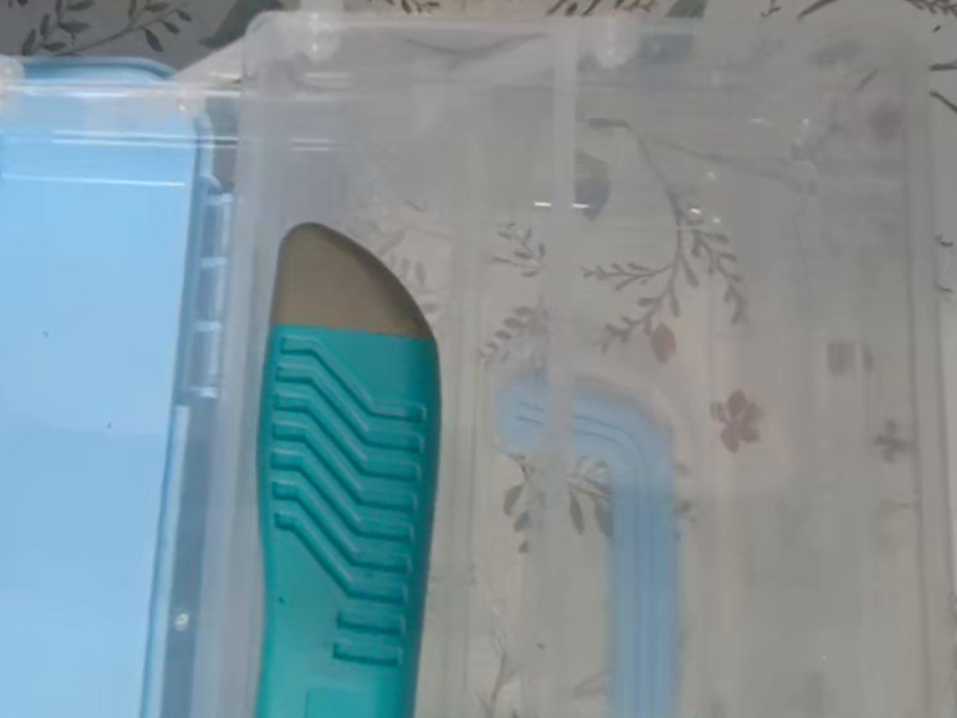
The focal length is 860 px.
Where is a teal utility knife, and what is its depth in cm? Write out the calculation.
Location: (346, 410)
Opposite edges: (262, 545), (426, 553)
Size in pixels = √((426 - 262)² + (553 - 545)²) = 164 px
Actual size ≈ 2.9 cm
Depth = focal length · actual size / size in pixels = 860 · 2.9 / 164 = 15.2 cm
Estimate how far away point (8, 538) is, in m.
0.283
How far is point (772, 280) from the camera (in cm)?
27.5
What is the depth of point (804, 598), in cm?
25.8
